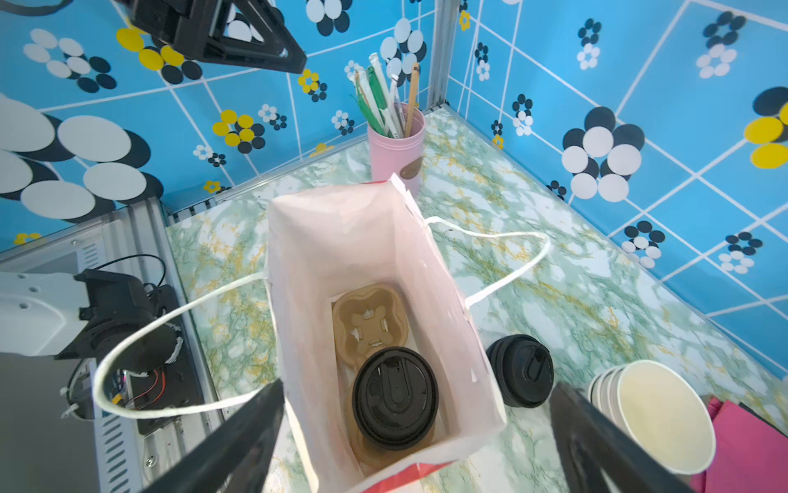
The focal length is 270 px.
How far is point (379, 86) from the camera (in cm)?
46.3
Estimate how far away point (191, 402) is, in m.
0.37
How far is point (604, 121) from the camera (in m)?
0.52
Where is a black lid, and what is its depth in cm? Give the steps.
Location: (395, 385)
Opposite edges: (352, 398), (438, 398)
Span in pixels = 438 − 352 = 86 px
Real span ≈ 8.6 cm
Distance from the camera = focal length × real span ÷ span in pixels = 270 × 8.6 ÷ 86 = 27.0 cm
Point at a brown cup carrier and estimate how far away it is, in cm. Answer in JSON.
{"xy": [370, 319], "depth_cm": 44.4}
